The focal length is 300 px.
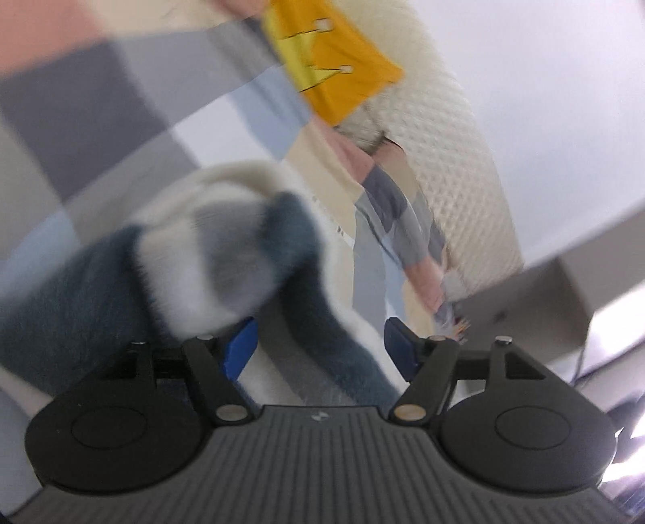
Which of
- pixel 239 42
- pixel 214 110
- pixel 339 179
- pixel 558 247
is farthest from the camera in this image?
pixel 558 247

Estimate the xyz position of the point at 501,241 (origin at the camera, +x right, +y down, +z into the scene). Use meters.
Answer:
(0.894, -0.052, 1.308)

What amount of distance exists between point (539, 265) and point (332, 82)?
56.98 inches

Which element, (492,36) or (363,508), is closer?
(363,508)

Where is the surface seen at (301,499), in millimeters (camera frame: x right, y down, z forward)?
(-3, 41, 38)

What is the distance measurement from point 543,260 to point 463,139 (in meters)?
0.902

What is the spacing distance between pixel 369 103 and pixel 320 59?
284 mm

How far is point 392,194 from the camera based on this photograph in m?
0.893

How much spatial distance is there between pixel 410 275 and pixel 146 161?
88.6cm

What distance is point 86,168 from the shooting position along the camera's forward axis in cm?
18.4

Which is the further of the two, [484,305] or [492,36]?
[484,305]

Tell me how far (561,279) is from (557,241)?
242 mm

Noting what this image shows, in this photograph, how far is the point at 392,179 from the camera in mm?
992

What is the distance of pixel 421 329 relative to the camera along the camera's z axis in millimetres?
925

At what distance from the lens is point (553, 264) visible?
135.3 centimetres

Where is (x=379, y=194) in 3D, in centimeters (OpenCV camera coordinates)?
(17.4, -16.9, 86.9)

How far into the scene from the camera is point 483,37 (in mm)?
830

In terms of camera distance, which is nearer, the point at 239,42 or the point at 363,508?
the point at 363,508

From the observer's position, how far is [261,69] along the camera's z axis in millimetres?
566

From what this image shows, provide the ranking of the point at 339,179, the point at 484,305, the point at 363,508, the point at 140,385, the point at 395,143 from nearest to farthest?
the point at 363,508 < the point at 140,385 < the point at 339,179 < the point at 395,143 < the point at 484,305

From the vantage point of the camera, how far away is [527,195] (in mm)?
1210

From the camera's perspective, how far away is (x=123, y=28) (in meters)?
0.254

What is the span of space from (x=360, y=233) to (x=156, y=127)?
0.547 m
